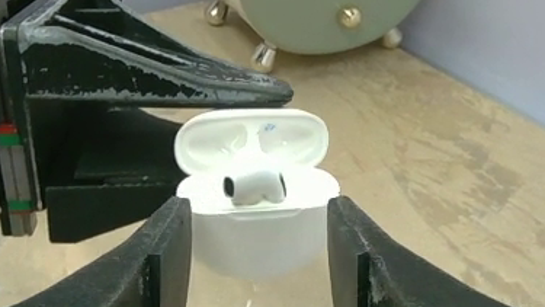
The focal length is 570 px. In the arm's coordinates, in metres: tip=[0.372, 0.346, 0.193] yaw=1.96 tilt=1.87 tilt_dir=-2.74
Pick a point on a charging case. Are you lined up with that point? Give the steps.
Charging case: pixel (265, 240)
Going straight down, the gripper lands at: (257, 274)
Gap right in the picture ≈ 0.002 m
Gap up in the picture ≈ 0.007 m
Picture right, in the arm's axes = (cos(yaw), sin(yaw)) = (cos(1.96), sin(1.96)) = (-0.379, 0.925)
Picture up, in the arm's axes = (-sin(yaw), cos(yaw)) = (-0.925, -0.379)
Move = gap right · picture right + gap up · picture up = 0.002 · (-0.379, 0.925) + 0.007 · (-0.925, -0.379) = (-0.007, -0.001) m
Target = tip + move = (0.372, 0.346) + (-0.007, -0.001) = (0.365, 0.345) m
Length of the move = √((-0.007)² + (-0.001)²) = 0.007 m
Lined up (within 0.02 m)? 0.007 < 0.02, so yes
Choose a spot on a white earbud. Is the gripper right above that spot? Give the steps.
White earbud: pixel (262, 184)
Going straight down, the gripper lands at: (257, 274)
Gap right in the picture ≈ 0.000 m
Gap up in the picture ≈ 0.012 m
Picture right, in the arm's axes = (cos(yaw), sin(yaw)) = (cos(1.96), sin(1.96)) = (-0.379, 0.925)
Picture up, in the arm's axes = (-sin(yaw), cos(yaw)) = (-0.925, -0.379)
Move = gap right · picture right + gap up · picture up = 0.000 · (-0.379, 0.925) + 0.012 · (-0.925, -0.379) = (-0.011, -0.005) m
Target = tip + move = (0.372, 0.346) + (-0.011, -0.005) = (0.361, 0.341) m
Length of the move = √((-0.011)² + (-0.005)²) = 0.012 m
Lined up (within 0.02 m)? 0.012 < 0.02, so yes
